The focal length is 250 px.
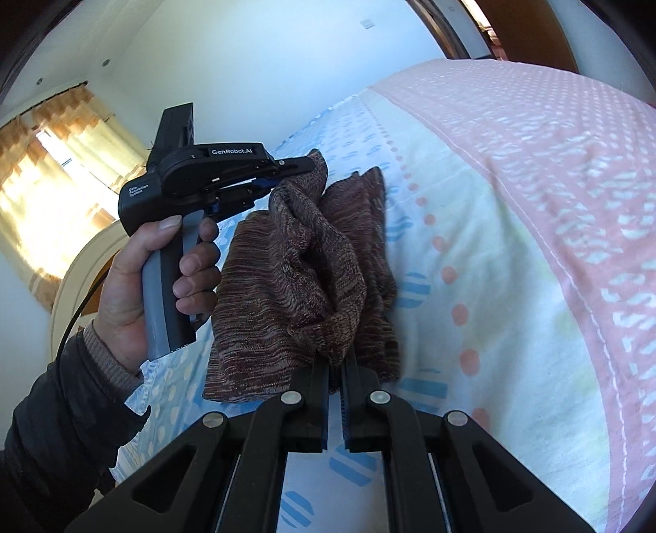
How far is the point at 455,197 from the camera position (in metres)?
0.189

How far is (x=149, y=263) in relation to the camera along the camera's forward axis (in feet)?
0.463

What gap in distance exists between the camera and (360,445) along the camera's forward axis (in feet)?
0.215

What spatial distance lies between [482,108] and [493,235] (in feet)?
0.866

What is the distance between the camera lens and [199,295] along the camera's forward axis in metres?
0.160

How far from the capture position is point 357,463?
111 millimetres

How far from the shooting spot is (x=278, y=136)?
1961 mm

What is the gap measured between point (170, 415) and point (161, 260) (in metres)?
0.275

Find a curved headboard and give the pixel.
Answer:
(78, 283)

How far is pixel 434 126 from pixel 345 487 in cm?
41.7

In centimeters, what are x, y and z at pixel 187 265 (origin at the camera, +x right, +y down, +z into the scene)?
(-9.7, -1.1, 14.9)

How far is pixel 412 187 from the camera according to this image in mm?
238

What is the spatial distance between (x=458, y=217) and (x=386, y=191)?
0.361ft

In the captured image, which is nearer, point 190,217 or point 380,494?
point 380,494

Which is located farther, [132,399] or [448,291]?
[132,399]

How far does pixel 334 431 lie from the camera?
132mm

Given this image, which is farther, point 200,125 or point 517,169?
point 200,125

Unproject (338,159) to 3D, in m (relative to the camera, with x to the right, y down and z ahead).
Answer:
(0.014, -0.223, 0.422)
